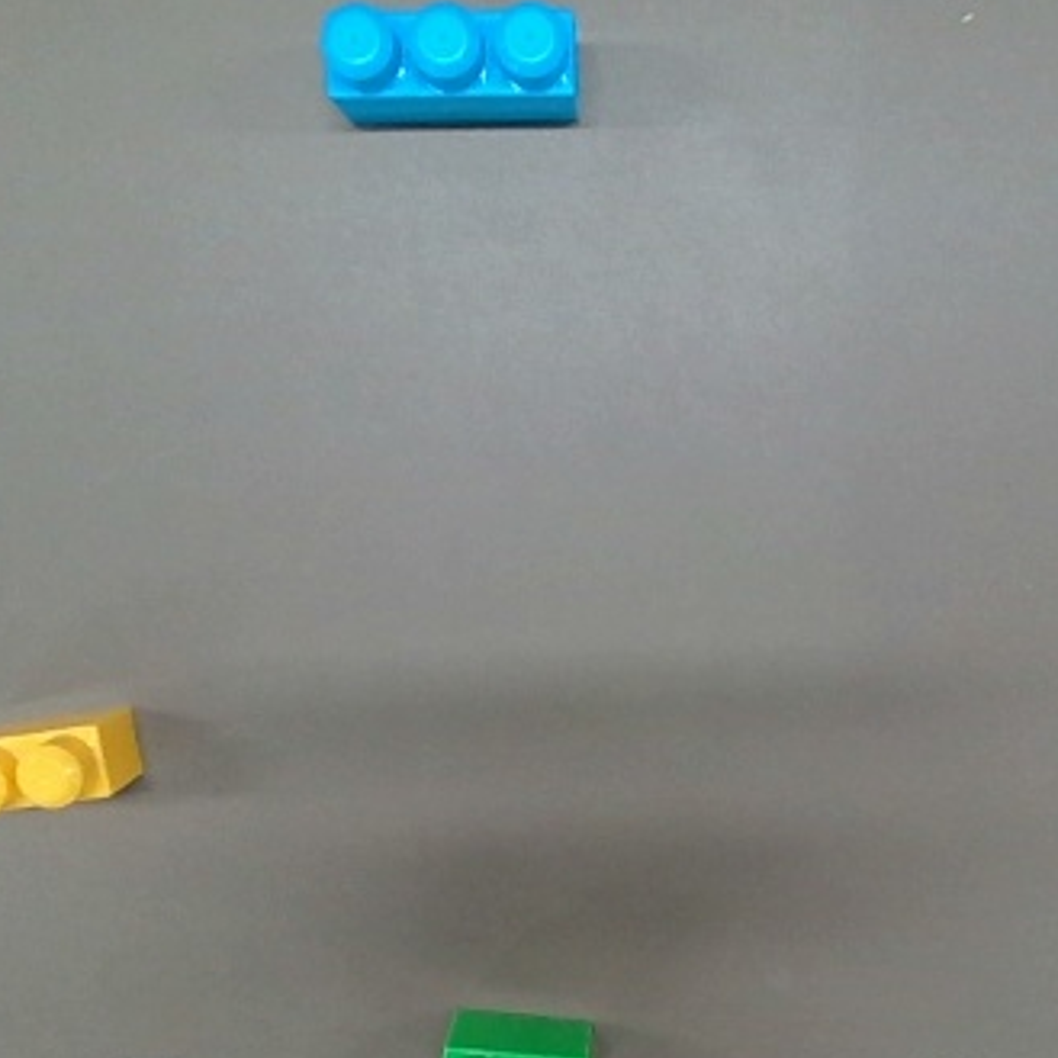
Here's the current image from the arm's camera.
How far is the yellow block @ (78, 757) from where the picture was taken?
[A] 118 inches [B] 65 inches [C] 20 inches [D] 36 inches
[C] 20 inches
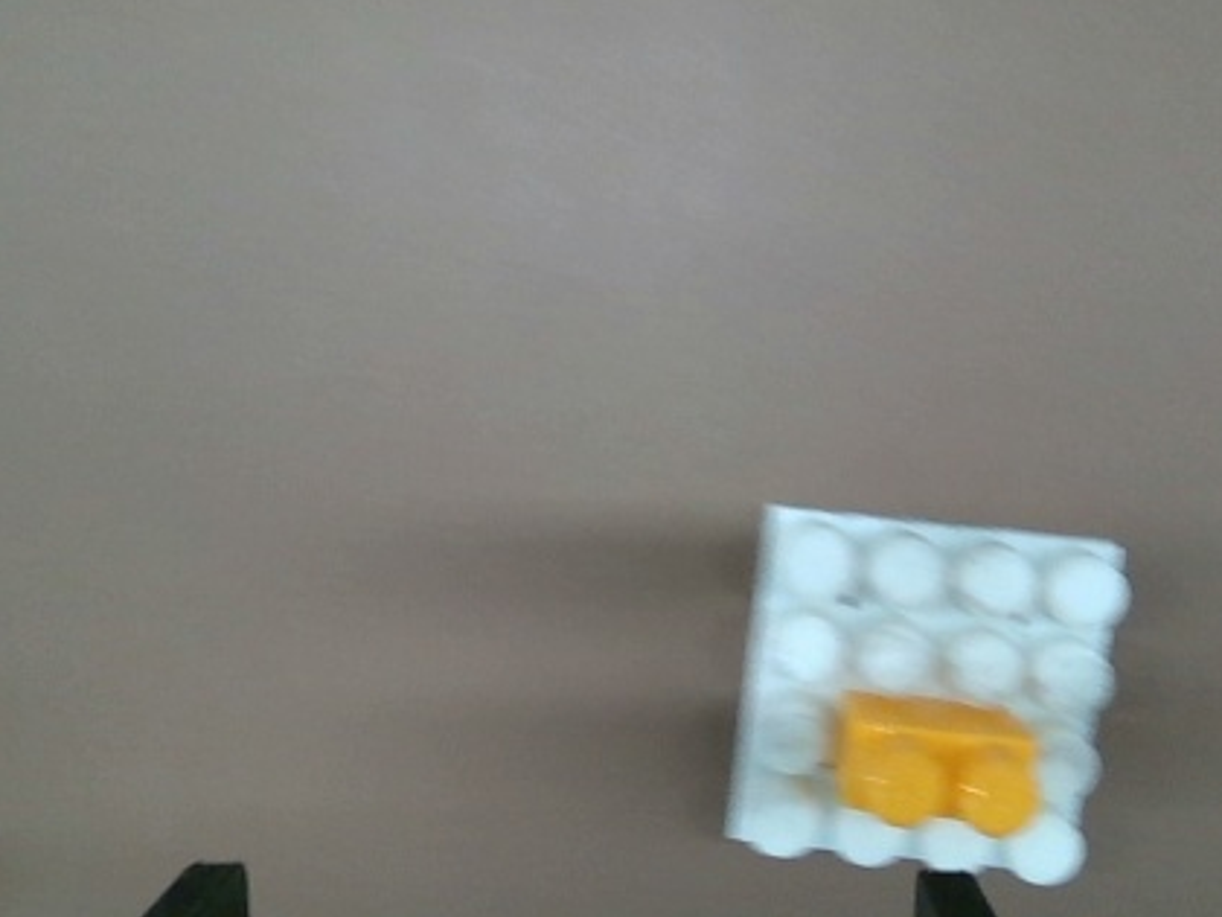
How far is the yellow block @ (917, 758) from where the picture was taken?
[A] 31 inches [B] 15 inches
[B] 15 inches
